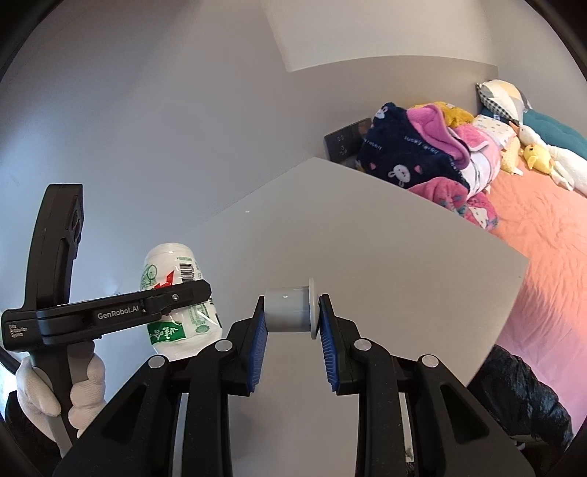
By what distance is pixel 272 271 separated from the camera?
0.995ft

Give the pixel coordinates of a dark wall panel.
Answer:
(345, 143)

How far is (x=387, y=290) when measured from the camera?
0.759 feet

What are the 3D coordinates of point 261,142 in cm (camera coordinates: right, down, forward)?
(-6.7, -21.8, 43.2)

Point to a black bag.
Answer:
(514,396)

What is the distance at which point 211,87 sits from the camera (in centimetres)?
32.1

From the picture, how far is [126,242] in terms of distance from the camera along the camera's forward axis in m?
0.371

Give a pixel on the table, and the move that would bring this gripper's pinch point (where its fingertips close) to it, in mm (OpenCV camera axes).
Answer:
[385,264], offset (109, -15, 125)

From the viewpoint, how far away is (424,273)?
0.228 metres

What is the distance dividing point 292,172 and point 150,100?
1.116 feet

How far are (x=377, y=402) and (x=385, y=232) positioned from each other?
0.269m

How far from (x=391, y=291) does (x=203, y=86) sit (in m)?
0.445

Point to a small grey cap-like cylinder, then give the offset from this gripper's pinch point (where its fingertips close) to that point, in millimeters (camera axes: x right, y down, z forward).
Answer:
(288, 310), offset (-4, -6, -23)

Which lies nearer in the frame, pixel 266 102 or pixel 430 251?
pixel 430 251

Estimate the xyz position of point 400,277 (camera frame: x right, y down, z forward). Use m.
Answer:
(0.122, 0.035, 0.236)

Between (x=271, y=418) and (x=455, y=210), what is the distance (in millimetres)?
436

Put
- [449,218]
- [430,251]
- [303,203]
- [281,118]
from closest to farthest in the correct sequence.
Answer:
1. [430,251]
2. [449,218]
3. [303,203]
4. [281,118]

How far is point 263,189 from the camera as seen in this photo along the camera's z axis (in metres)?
0.472

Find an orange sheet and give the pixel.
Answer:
[543, 235]

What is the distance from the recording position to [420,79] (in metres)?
0.555

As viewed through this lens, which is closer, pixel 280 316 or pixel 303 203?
pixel 280 316

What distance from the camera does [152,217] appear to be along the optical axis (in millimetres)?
384
